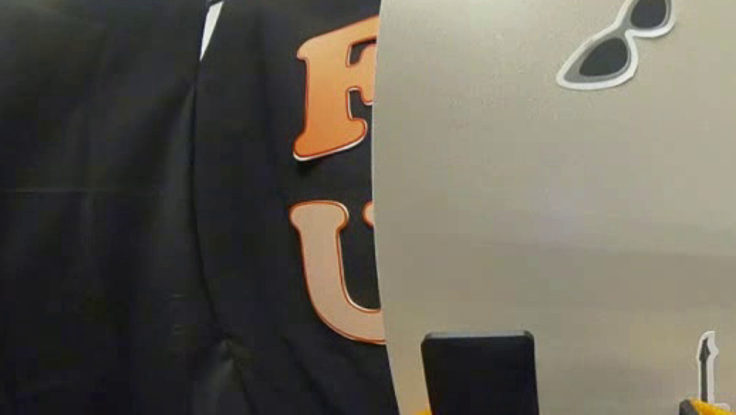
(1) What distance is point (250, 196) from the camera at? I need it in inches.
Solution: Looks like 36.4 inches.
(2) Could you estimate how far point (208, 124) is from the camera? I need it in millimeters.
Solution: About 976 millimeters.
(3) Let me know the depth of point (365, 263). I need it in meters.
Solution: Estimated at 0.778 meters.
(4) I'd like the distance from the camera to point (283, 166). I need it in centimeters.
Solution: 88.6 centimeters from the camera.
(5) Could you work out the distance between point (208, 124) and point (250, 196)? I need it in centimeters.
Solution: Roughly 22.1 centimeters in a straight line.
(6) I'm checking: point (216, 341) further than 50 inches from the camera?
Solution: No
